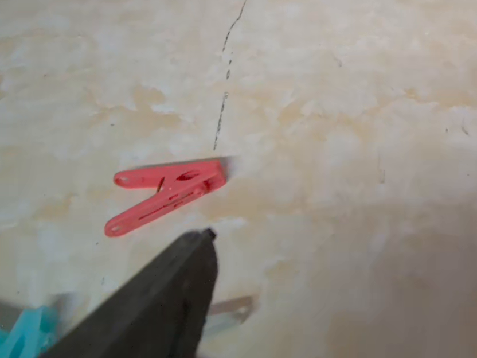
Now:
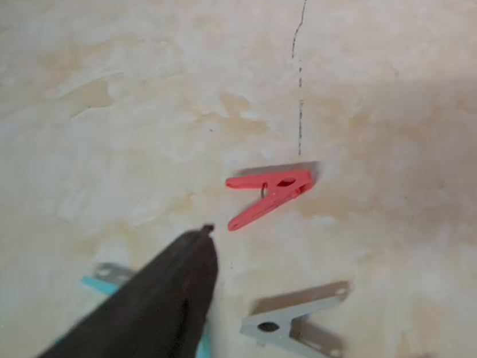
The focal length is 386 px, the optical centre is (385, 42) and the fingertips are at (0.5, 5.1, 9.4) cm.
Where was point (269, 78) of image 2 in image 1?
[192, 71]
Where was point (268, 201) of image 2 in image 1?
[163, 201]
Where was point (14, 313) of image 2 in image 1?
out of view
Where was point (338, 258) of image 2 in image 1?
[243, 268]
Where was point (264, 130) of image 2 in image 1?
[177, 123]
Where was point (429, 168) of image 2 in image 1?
[369, 161]
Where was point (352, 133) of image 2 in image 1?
[282, 125]
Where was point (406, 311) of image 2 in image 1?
[323, 330]
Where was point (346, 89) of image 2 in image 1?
[280, 81]
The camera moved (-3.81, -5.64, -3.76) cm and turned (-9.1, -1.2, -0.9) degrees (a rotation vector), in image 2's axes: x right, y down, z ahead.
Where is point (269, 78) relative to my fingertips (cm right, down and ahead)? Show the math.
In image 1: (192, 71)
Lens distortion: small
Corrected for the turn = (192, 71) rotated by (9.1, 1.2, 0.9) degrees = (202, 7)
Shift in y = 7 - 78 = -71 px
Pixels from centre = 7 - 42 = -35 px
Depth = (focal length * move down - pixels from centre * move ahead) / shift = (386 * (-5.64) - (-35) * (-3.76)) / (-71) = (-2177.04 - 131.6) / (-71) = -2308.64 / (-71) = 32.5 cm
Right of the camera = (x - centre x) * depth / focal length = (269 - 385) * 32.5 / 386 = -9.8 cm
Down from the camera = (y - centre y) * depth / focal length = (78 - 42) * 32.5 / 386 = 3.0 cm
Offset = (right, down, depth) - fingertips = (-9.8, 3.0, 32.5) - (0.5, 5.1, 9.4) = (-10.3, -2.1, 23.1) cm
Is that point where the fingertips would close? no
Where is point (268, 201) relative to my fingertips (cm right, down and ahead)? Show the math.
In image 1: (163, 201)
Lens distortion: small
Corrected for the turn = (163, 201) rotated by (9.1, 1.2, 0.9) degrees = (182, 129)
Shift in x = 182 - 268 = -86 px
Pixels from centre = 182 - 385 = -203 px
Depth = (focal length * move right - pixels from centre * move ahead) / shift = (386 * (-3.81) - (-203) * (-3.76)) / (-86) = (-1470.66 - 763.28) / (-86) = -2233.94 / (-86) = 26.0 cm
Right of the camera ≈ -7.8 cm
Down from the camera ≈ 10.0 cm
Offset = (right, down, depth) - fingertips = (-7.8, 10.0, 26.0) - (0.5, 5.1, 9.4) = (-8.3, 4.9, 16.6) cm
Is that point where the fingertips would close? no
